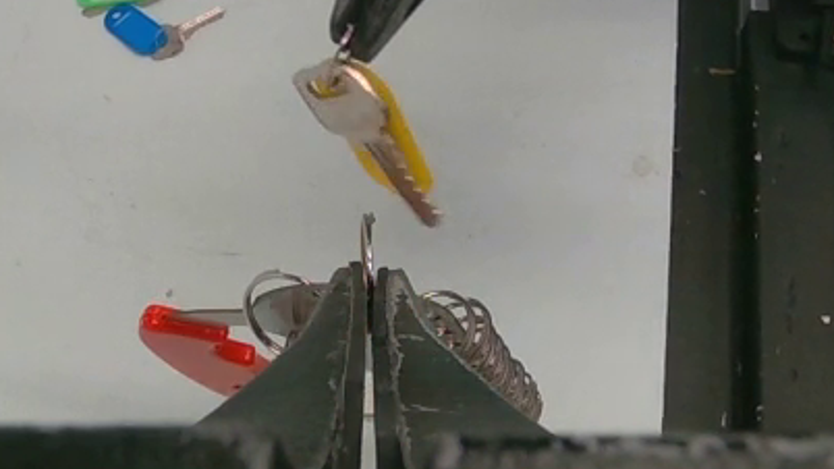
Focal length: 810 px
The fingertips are 0.246 m off the table.
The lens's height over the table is 0.386 m.
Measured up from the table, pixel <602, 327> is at 0.000 m.
